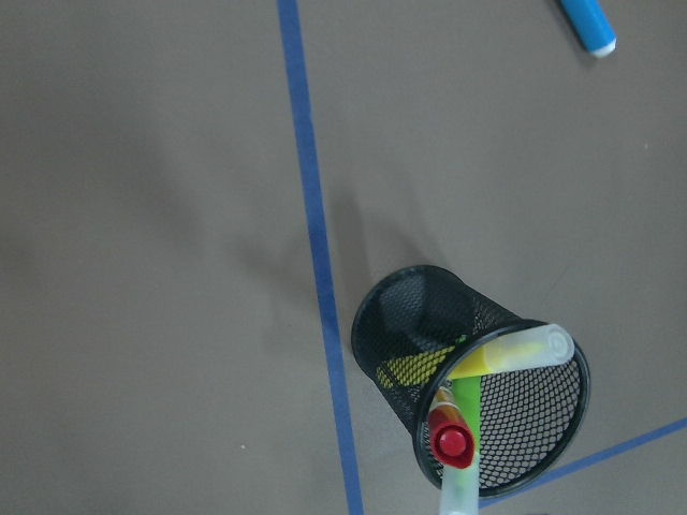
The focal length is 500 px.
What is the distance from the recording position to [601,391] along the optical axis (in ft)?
1.211

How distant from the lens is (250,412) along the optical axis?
0.935 ft

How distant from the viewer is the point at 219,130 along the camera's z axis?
237mm

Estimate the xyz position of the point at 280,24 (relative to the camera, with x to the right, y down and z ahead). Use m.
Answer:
(-0.029, -0.110, 0.231)

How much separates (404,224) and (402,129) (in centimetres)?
5.2

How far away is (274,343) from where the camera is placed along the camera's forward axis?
0.910 ft

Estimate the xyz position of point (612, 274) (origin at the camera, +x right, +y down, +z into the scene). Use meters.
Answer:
(0.183, 0.010, 0.339)

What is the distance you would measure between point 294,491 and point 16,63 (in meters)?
0.271

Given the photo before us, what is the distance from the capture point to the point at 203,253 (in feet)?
0.824

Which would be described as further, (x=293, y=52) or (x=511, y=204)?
(x=511, y=204)

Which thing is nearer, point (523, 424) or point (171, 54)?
point (171, 54)

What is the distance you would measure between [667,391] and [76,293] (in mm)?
423

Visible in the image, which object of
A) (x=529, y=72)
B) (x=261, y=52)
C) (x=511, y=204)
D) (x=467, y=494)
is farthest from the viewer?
(x=511, y=204)

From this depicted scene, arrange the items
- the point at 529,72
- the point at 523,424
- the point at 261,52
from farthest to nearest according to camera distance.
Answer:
the point at 529,72 > the point at 523,424 > the point at 261,52

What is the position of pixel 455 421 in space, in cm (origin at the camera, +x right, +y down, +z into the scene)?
(4.4, 6.4, 19.7)

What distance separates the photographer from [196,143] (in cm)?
23.5

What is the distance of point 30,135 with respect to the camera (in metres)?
0.215

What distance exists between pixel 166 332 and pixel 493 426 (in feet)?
0.588

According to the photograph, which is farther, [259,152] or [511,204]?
[511,204]

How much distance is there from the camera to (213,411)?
27.8cm

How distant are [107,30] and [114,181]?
2.55 inches

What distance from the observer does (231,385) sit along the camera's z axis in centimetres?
27.7

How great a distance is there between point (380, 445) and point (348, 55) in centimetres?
23.4
